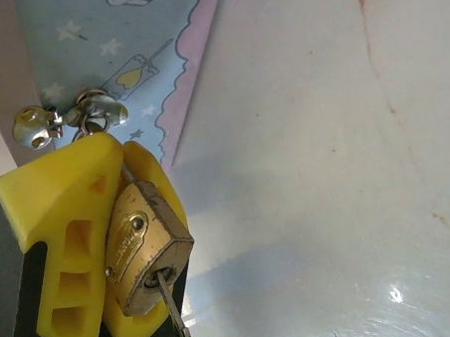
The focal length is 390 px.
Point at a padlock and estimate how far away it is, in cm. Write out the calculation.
Position in the image: (143, 250)
Edges: (132, 316), (160, 194)
Apparent span = sqrt((160 - 132)**2 + (316 - 194)**2) = 125 px
True span ~ 3.5 cm
Distance = focal length * true span / apparent span = 390 * 3.5 / 125 = 10.9 cm
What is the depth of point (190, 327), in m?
0.34
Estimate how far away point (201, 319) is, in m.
0.30
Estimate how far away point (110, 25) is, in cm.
10.7
